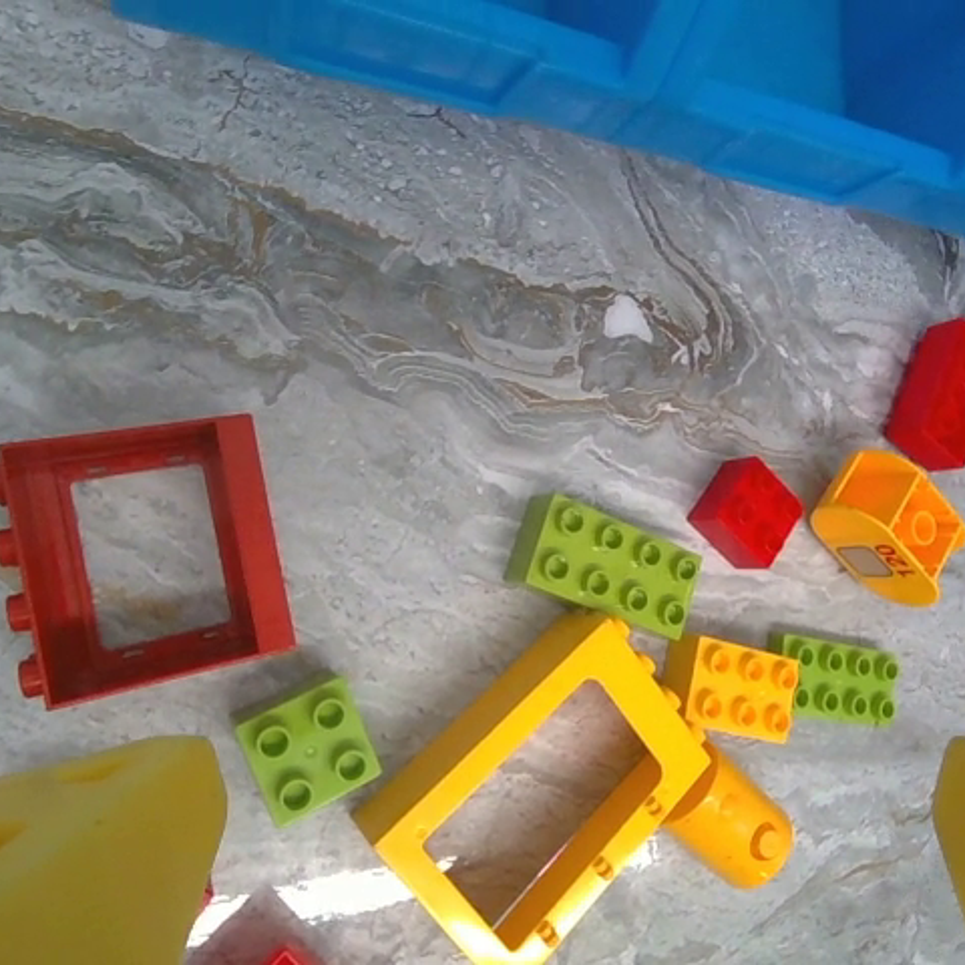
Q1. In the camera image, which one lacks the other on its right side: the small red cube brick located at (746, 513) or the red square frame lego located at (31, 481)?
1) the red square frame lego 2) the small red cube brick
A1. 2

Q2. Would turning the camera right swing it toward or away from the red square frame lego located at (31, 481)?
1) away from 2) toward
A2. 1

